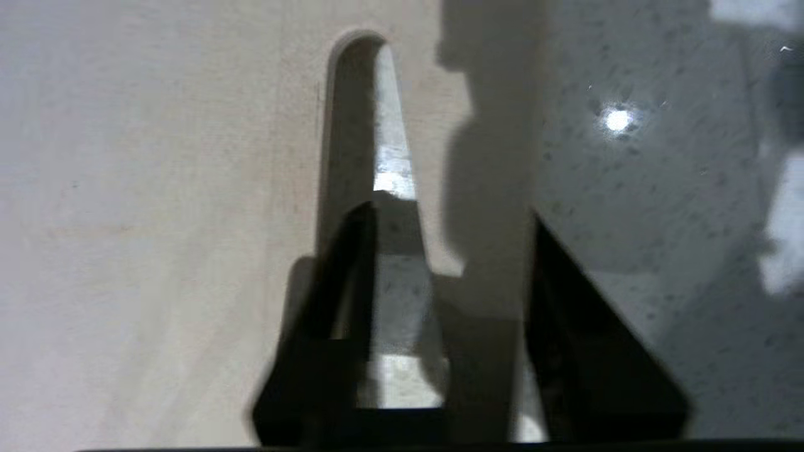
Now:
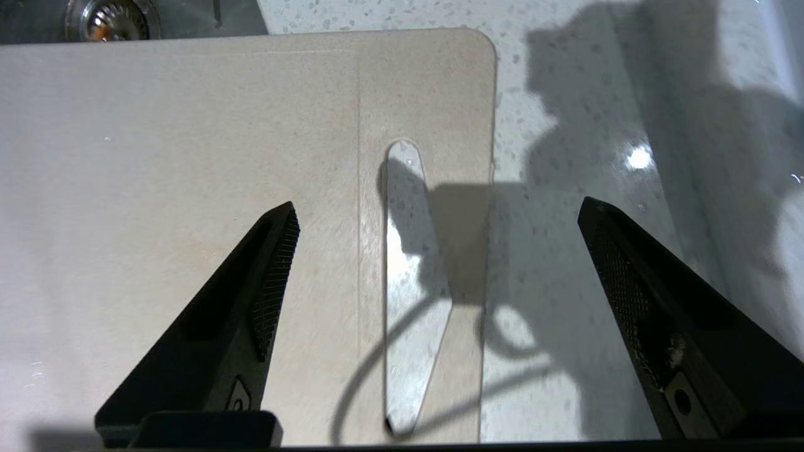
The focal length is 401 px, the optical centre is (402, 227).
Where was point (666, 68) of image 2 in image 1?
out of view
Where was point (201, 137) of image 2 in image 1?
[59, 43]
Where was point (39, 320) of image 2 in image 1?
out of view
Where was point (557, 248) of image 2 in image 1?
[589, 234]
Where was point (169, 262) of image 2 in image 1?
[31, 232]
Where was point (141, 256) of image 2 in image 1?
out of view
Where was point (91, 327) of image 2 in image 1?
out of view
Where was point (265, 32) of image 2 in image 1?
out of view
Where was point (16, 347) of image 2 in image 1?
out of view
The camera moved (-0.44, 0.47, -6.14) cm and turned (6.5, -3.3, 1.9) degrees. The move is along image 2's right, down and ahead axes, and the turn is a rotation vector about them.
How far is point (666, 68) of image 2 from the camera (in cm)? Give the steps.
Match in image 1: out of view, so can't triangulate
Estimated depth ≈ 16.4 cm
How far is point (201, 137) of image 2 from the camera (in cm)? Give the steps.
Match in image 1: (59, 43)
Lens distortion: small
Without the rotation = (59, 43) rotated by (-6.5, 3.3, -1.9) degrees = (105, 112)
Parallax in x = 105 - 201 = -96 px
Pixels from centre = 105 - 402 = -297 px
Depth = (focal length · move right - pixels from centre · move ahead) / parallax = (401 · (-0.44) - (-297) · (-6.14)) / (-96) = (-176.44 - 1823.58) / (-96) = -2000.02 / (-96) = 20.8 cm
